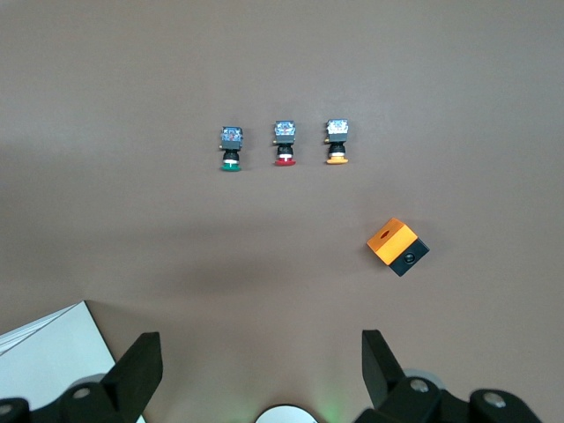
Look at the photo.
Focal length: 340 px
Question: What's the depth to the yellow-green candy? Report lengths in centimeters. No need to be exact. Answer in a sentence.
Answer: No yellow-green candy in view, so I can't say.

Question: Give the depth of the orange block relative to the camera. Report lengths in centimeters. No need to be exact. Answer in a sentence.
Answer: It's about 59 centimeters away.

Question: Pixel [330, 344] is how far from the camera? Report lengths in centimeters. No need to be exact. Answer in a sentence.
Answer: Its depth is about 70 centimeters.

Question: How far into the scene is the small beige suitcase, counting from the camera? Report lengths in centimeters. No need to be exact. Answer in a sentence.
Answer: There isn't a small beige suitcase in this view.

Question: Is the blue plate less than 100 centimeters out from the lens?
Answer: I can't answer that: there isn't a blue plate in the photo.

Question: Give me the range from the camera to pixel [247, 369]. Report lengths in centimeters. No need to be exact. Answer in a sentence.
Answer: I'd say 72 centimeters.

